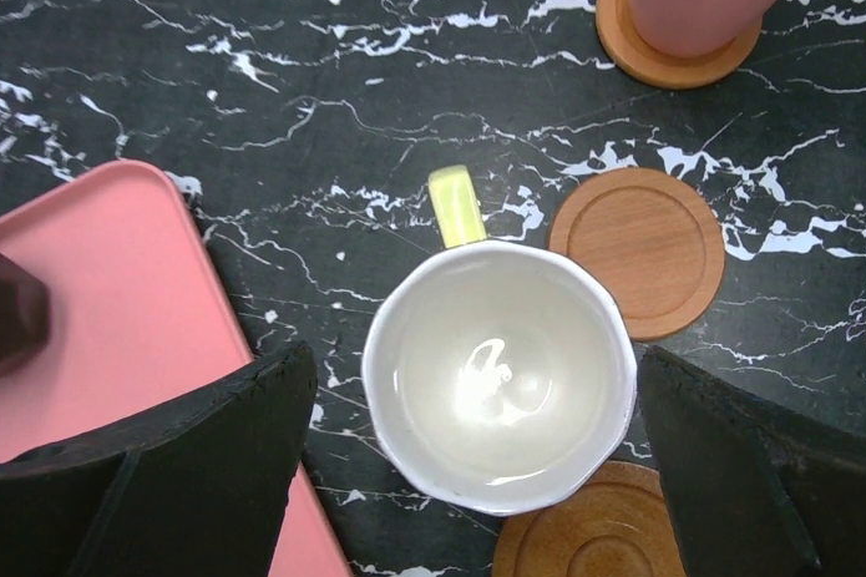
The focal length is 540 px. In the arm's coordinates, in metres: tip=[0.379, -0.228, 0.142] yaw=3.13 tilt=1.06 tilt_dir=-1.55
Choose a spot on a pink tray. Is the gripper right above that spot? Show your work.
Pink tray: pixel (102, 236)
Spot straight below the gripper: (481, 362)
Error right in the picture ≈ -0.214 m
Error up in the picture ≈ 0.073 m
Picture right, in the arm's axes = (cos(yaw), sin(yaw)) = (cos(3.13), sin(3.13)) = (-1.000, 0.012)
Picture up, in the arm's axes = (-sin(yaw), cos(yaw)) = (-0.012, -1.000)
Move = error right × picture right + error up × picture up = -0.214 × (-1.000, 0.012) + 0.073 × (-0.012, -1.000) = (0.213, -0.076) m
Target = tip + move = (0.379, -0.228) + (0.213, -0.076) = (0.592, -0.304) m
Distance to move = √(0.213² + (-0.076)²) = 0.226 m
Lined up (within 0.02 m)? 0.226 ≥ 0.02, so no
